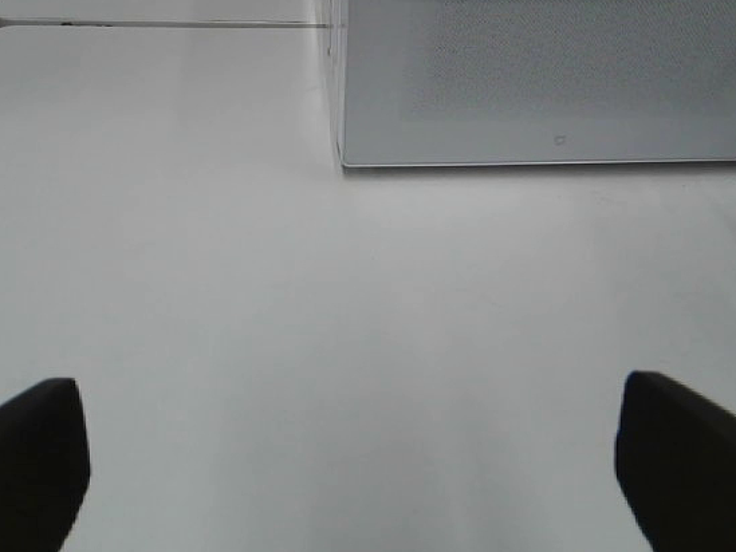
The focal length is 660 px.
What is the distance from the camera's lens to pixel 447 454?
0.38 m

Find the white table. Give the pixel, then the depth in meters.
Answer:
[334,296], 0.454 meters

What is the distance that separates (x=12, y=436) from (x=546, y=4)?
42.9cm

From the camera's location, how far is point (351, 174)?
0.53 metres

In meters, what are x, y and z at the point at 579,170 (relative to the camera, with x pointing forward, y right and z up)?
(0.543, 0.173, 0.086)

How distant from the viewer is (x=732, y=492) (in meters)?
0.09

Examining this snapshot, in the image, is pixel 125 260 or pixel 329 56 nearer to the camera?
pixel 125 260

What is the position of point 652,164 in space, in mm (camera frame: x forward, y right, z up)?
(550, 234, 93)

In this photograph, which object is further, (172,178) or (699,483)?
(172,178)

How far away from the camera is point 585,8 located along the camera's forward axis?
44.0 cm

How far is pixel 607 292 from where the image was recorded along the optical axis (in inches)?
18.17

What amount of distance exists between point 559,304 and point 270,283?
0.653 feet

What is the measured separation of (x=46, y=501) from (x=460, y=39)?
1.346ft

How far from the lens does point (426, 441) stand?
388 millimetres

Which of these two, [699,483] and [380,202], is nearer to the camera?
[699,483]

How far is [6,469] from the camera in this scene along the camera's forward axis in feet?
0.31

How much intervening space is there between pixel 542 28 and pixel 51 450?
42.8cm

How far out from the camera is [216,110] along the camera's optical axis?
0.59m
